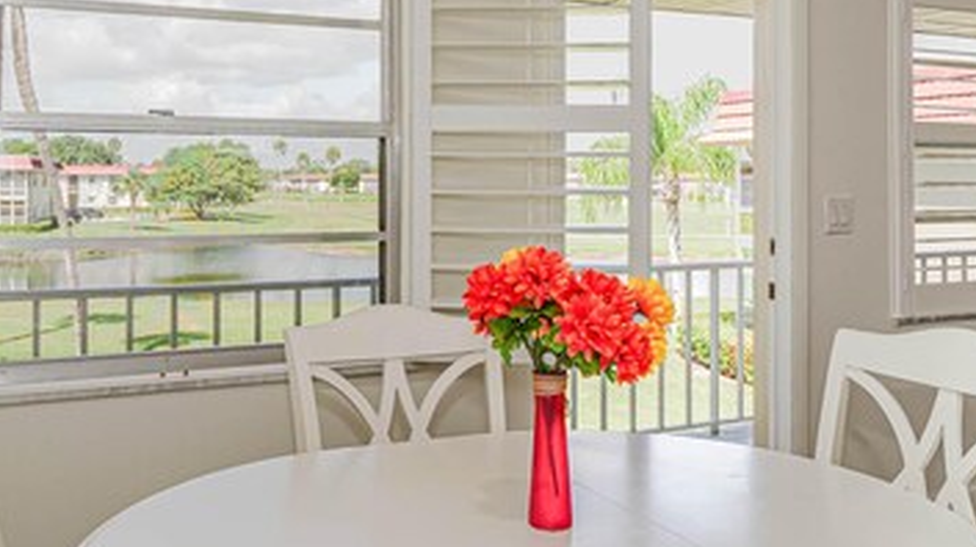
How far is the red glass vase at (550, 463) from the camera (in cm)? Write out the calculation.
Edge pixels: (550, 373), (550, 532)
Real size ≈ 23.4 cm
Size in the image = 532 - 373 = 159 px
Focal length ≈ 1010 px
Distance from the camera = focal length * real size / size in the image = 1010 * 23.4 / 159 = 148.6 cm
